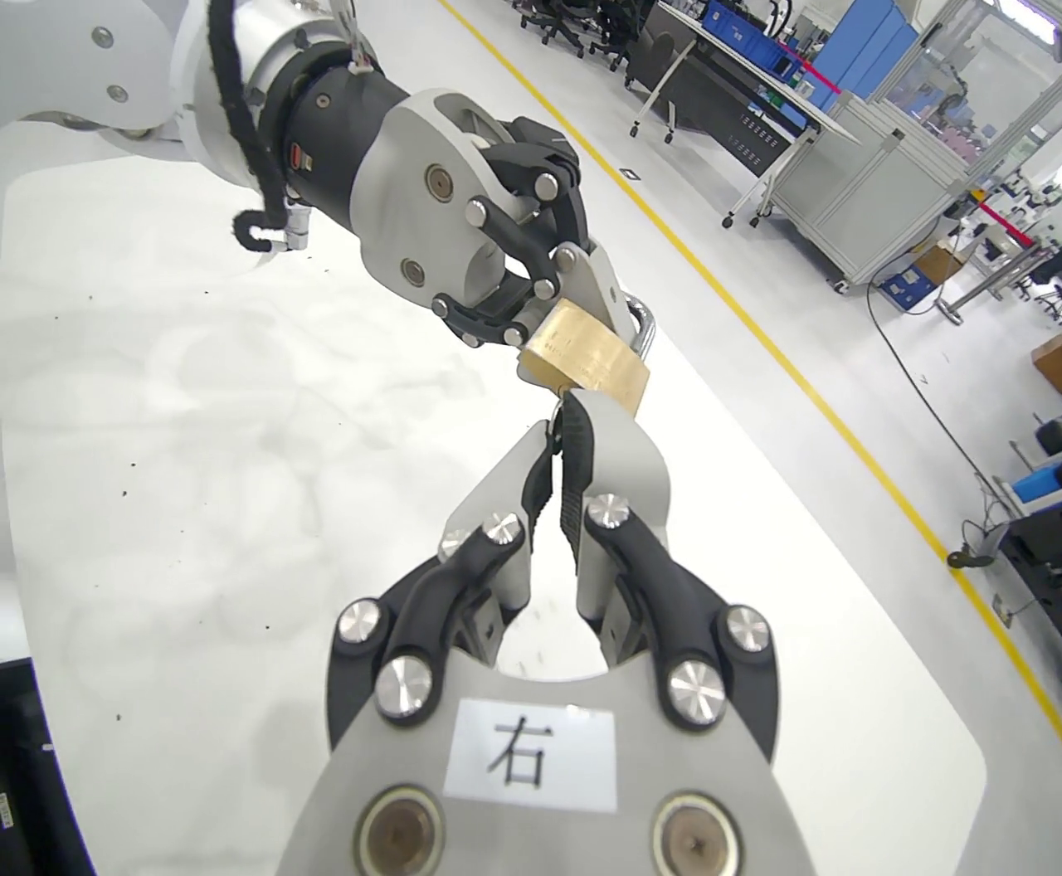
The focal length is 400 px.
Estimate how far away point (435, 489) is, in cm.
31.4
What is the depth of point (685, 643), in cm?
6.5
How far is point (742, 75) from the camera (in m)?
2.414
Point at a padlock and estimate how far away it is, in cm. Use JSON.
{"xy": [589, 360], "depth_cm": 13.8}
